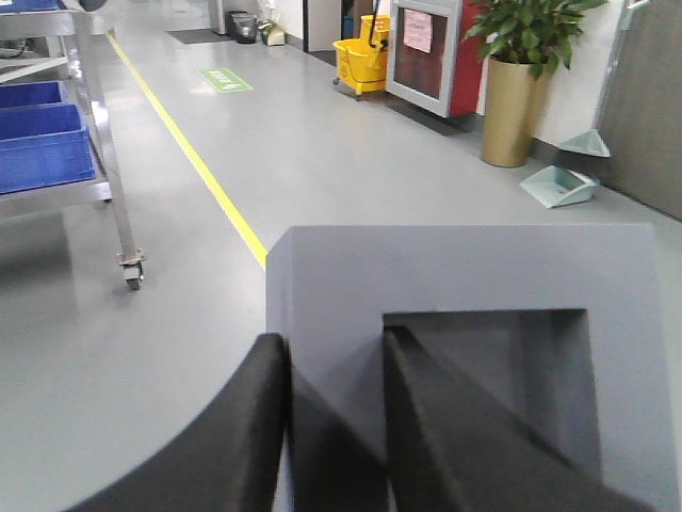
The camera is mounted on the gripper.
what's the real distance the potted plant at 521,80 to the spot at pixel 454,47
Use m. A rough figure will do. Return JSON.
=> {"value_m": 0.6}
